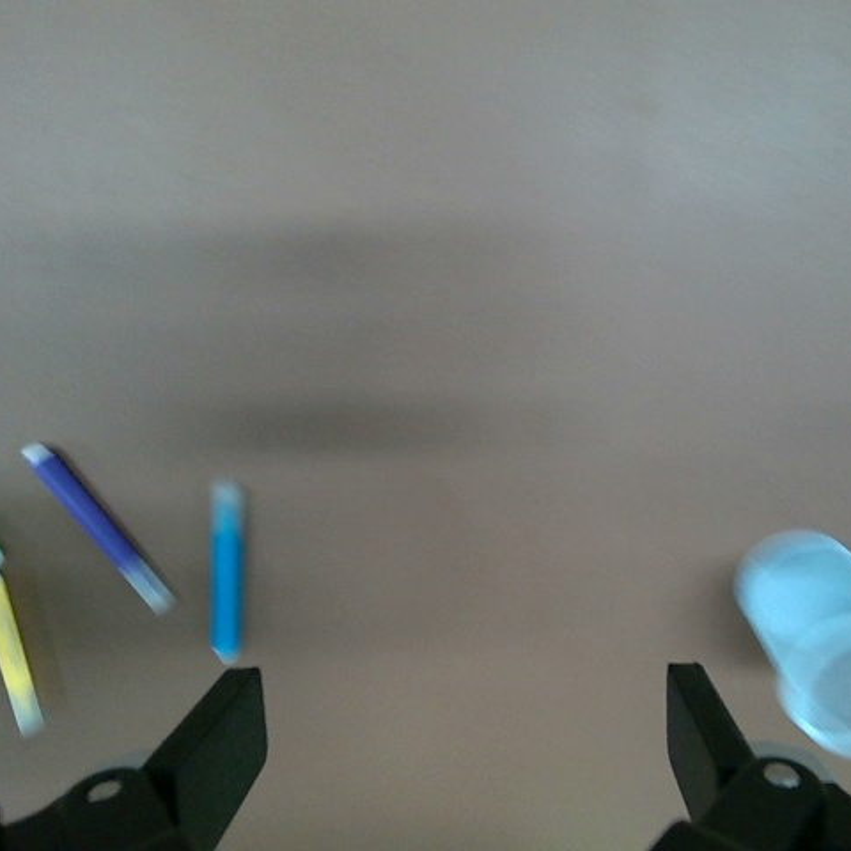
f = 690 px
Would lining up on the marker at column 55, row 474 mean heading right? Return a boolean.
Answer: False
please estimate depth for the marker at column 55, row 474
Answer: 44.6 centimeters.
